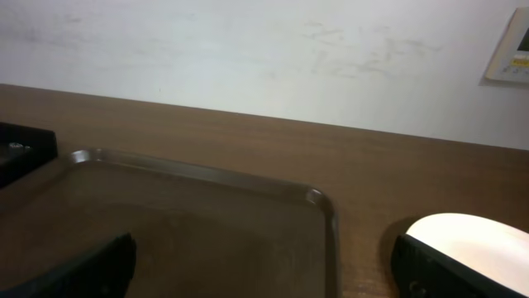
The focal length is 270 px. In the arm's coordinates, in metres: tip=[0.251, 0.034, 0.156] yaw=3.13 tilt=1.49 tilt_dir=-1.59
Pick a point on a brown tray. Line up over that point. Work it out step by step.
Brown tray: pixel (232, 230)
Going straight down, the gripper lands: below the image
Offset right in the image ~ -0.024 m
Offset up in the image ~ 0.165 m
Image right, in the arm's axes = (cos(yaw), sin(yaw)) = (cos(3.13), sin(3.13)) = (-1.000, 0.012)
Image up, in the arm's axes = (-sin(yaw), cos(yaw)) = (-0.012, -1.000)
Move = offset right * image right + offset up * image up = -0.024 * (-1.000, 0.012) + 0.165 * (-0.012, -1.000) = (0.022, -0.165) m
Target = tip + move = (0.251, 0.034) + (0.022, -0.165) = (0.273, -0.131) m
Distance to move = sqrt(0.022**2 + (-0.165)**2) = 0.166 m
Already lined up (within 0.02 m)? 0.166 >= 0.02, so no
